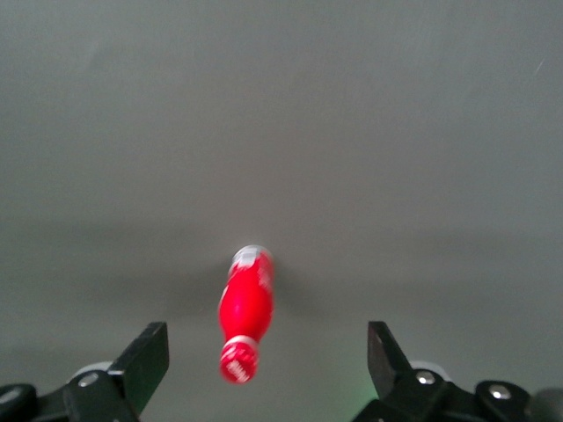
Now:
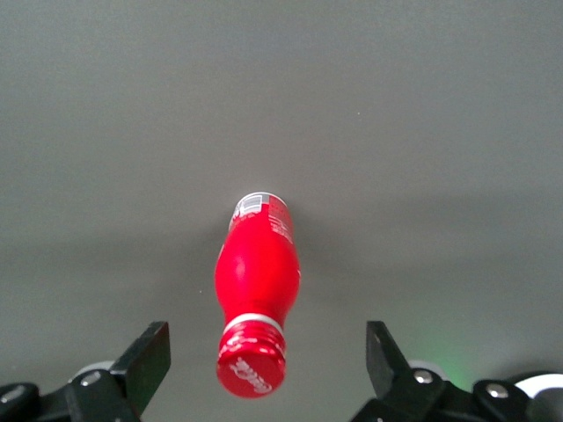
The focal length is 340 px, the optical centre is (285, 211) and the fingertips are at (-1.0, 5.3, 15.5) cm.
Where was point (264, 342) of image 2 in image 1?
[247, 353]
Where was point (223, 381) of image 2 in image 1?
[221, 374]
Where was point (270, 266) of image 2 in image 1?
[254, 308]
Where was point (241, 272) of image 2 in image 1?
[237, 309]
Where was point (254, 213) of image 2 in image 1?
[247, 266]
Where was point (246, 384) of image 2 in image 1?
[233, 376]
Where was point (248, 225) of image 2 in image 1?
[242, 276]
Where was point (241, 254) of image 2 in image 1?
[237, 298]
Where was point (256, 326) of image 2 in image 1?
[243, 344]
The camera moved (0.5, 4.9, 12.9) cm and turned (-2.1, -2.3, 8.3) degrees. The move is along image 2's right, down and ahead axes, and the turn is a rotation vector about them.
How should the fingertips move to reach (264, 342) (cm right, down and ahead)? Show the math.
Match in image 1: (247, 353)
Lens distortion: small
With the camera's turn undone = (247, 353) rotated by (2.1, 2.3, -8.3) degrees = (281, 341)
Parallax in x = 281 − 264 = 17 px
Pixels from centre = 281 − 285 = -4 px
Depth = (focal length × move right − pixels from centre × move ahead) ÷ parallax = (340 × 0.5 − (-4) × 12.9) ÷ 17 = (170 − (-51.6)) ÷ 17 = 221.6 ÷ 17 = 13.0 cm
Right of the camera = (x − centre x) × depth ÷ focal length = (264 − 285) × 13.0 ÷ 340 = -0.8 cm
Down from the camera = (y − centre y) × depth ÷ focal length = (342 − 211) × 13.0 ÷ 340 = 5.0 cm
Offset = (right, down, depth) − fingertips = (-0.8, 5.0, 13.0) − (-1.0, 5.3, 15.5) = (0.2, -0.3, -2.5) cm
Between the fingers? yes
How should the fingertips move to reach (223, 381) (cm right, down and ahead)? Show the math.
Match in image 1: (221, 374)
Lens distortion: small
With the camera's turn undone = (221, 374) rotated by (2.1, 2.3, -8.3) degrees = (259, 364)
Parallax in x = 259 − 223 = 36 px
Pixels from centre = 259 − 285 = -26 px
Depth = (focal length × move right − pixels from centre × move ahead) ÷ parallax = (340 × 0.5 − (-26) × 12.9) ÷ 36 = (170 − (-335.4)) ÷ 36 = 505.4 ÷ 36 = 14.0 cm
Right of the camera = (x − centre x) × depth ÷ focal length = (223 − 285) × 14.0 ÷ 340 = -2.6 cm
Down from the camera = (y − centre y) × depth ÷ focal length = (381 − 211) × 14.0 ÷ 340 = 7.0 cm
Offset = (right, down, depth) − fingertips = (-2.6, 7.0, 14.0) − (-1.0, 5.3, 15.5) = (-1.6, 1.7, -1.5) cm
Between the fingers? maybe
